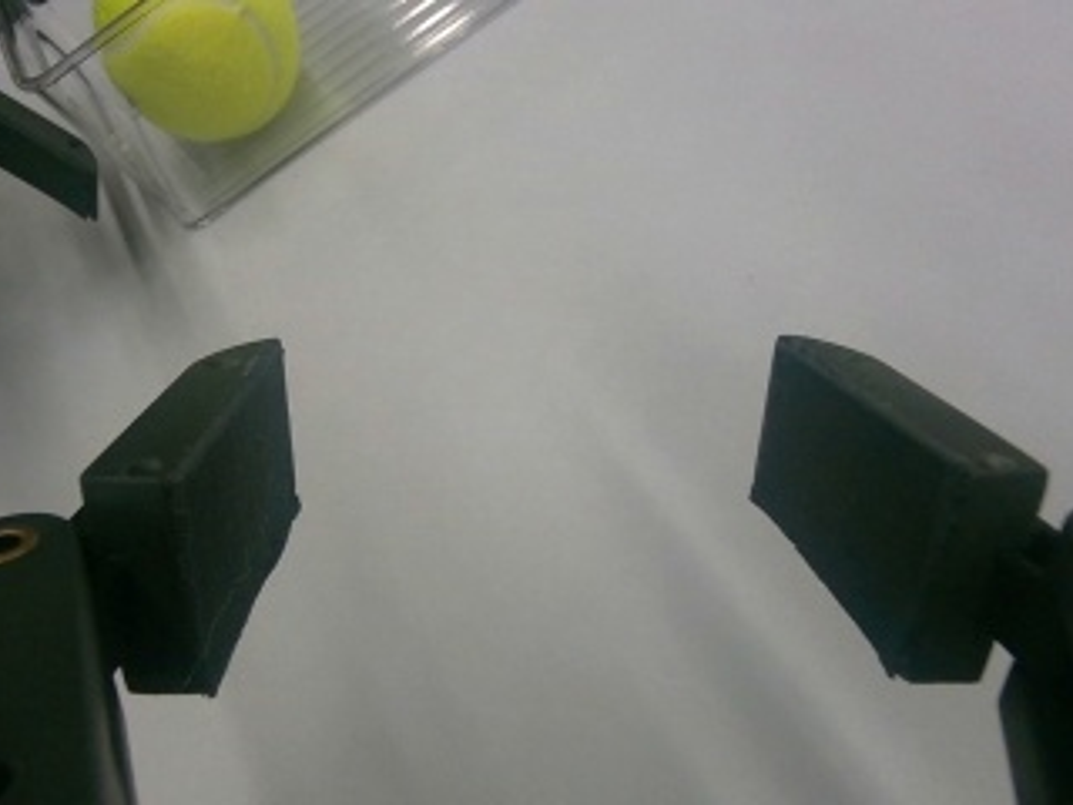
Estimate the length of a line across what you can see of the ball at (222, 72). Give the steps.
Physical size ≈ 6.2 cm
Edge pixels: (108, 72), (300, 72)
Apparent size = 300 − 108 = 192 px
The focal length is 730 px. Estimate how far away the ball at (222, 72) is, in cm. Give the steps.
Depth = focal length × physical size / apparent size = 730 × 6.2 / 192 = 23.6 cm
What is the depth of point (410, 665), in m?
0.178
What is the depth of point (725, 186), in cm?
20.6
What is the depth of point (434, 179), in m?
0.243
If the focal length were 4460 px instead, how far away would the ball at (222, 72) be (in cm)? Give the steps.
Depth = focal length × physical size / apparent size = 4460 × 6.2 / 192 = 144.0 cm
